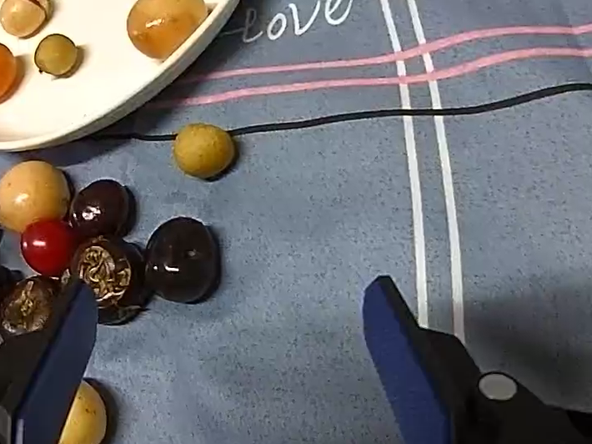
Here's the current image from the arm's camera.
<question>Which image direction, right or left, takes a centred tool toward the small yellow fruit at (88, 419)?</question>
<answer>left</answer>
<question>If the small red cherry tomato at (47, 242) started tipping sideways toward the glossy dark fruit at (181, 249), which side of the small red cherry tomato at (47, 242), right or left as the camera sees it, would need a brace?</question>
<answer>right</answer>
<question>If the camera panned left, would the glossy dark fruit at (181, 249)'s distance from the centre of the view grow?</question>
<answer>no</answer>
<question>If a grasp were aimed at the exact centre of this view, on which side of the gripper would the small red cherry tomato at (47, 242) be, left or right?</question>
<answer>left</answer>
